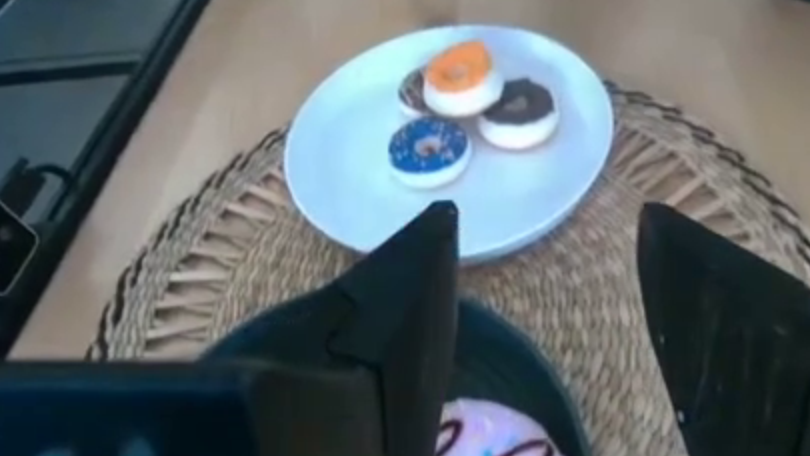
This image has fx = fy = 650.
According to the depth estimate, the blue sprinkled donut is 37.9 centimeters from the camera.
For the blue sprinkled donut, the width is 4.7 centimeters.
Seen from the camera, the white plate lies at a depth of 37.1 centimeters.
